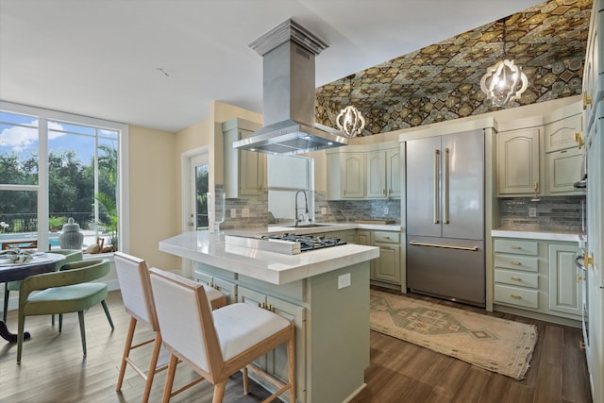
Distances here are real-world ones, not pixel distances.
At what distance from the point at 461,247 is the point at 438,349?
1.44 metres

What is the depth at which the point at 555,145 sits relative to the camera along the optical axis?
296 cm

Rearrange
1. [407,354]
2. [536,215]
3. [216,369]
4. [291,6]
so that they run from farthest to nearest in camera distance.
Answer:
[536,215]
[407,354]
[291,6]
[216,369]

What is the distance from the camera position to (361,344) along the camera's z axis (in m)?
1.81

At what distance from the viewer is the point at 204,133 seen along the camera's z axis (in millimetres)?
4375

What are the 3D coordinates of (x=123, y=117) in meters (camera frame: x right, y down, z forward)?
(-2.68, -1.26, 4.12)

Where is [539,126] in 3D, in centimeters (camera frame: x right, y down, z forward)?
(266, -84, 309)

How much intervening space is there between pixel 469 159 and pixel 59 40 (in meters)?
4.19

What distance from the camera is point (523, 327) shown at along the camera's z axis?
2.72m

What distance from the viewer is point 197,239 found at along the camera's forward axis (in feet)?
8.05

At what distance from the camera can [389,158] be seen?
14.1 ft

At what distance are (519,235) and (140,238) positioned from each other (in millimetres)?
5221

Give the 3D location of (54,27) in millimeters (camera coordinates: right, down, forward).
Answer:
(-1859, -1303, 2066)

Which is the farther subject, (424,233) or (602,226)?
(424,233)

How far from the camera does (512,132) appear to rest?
10.7 feet

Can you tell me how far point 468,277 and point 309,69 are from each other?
2.95 m

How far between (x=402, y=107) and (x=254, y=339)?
14.4 feet

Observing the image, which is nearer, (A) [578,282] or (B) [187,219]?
(A) [578,282]

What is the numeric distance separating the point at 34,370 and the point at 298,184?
352 centimetres

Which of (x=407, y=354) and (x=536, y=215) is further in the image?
(x=536, y=215)

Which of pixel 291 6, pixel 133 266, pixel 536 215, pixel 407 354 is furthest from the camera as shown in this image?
pixel 536 215

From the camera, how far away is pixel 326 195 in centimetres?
486

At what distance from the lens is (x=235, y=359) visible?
125 cm
